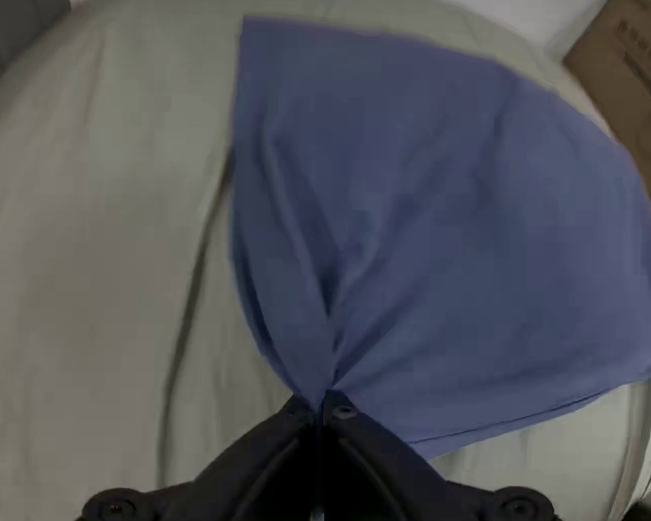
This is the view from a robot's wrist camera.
Judging by eye, the spot at pixel (281,315) is 136 mm from the camera.
Between the spot at pixel (123,262) and the spot at pixel (124,383), the one that comes first in depth is the spot at pixel (124,383).
The camera is separated from the spot at pixel (175,348) by 128 mm.
From the lens, the spot at pixel (270,192) is about 157 mm away.
